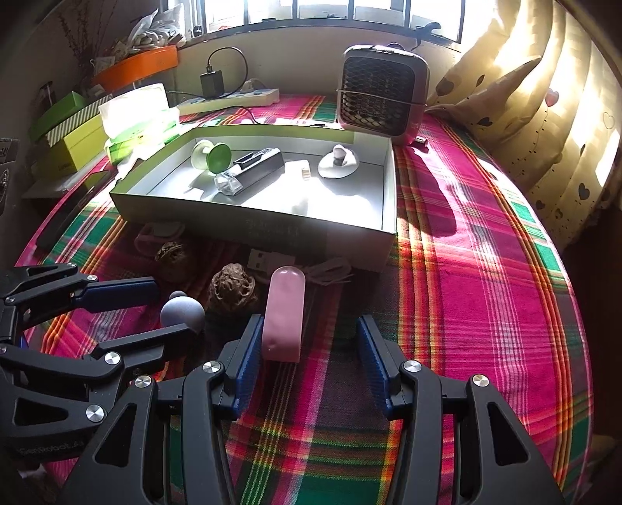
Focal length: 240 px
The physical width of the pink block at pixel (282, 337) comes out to 0.7 inches.
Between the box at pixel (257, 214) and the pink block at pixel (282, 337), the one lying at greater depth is the box.
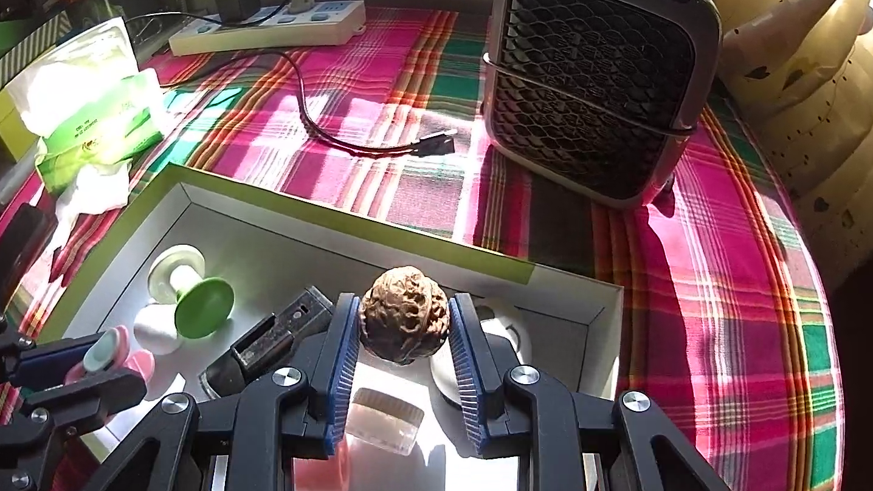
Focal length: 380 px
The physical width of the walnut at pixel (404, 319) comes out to 1.0 inches.
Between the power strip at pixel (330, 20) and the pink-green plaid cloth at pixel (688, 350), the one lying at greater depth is the power strip.
